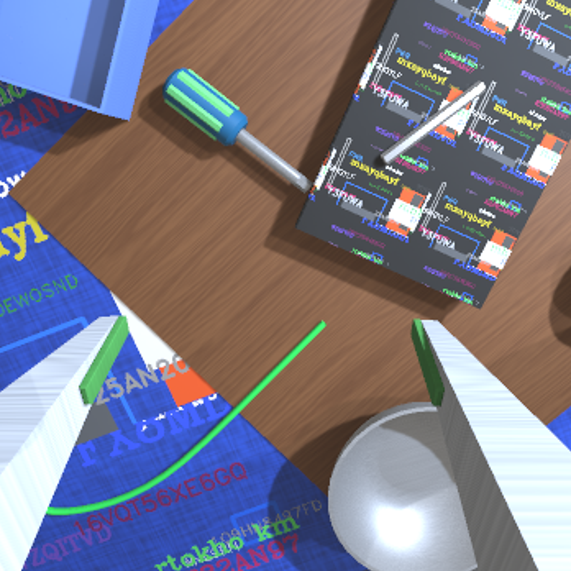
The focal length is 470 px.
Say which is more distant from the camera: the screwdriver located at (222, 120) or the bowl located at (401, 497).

the bowl

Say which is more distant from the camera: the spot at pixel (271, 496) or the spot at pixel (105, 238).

the spot at pixel (271, 496)

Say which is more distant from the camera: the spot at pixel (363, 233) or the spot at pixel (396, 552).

the spot at pixel (396, 552)

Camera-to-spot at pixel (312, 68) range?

~307 mm

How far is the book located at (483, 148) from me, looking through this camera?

~291 mm

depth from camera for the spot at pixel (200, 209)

~335 mm

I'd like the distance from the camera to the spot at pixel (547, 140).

~288 mm

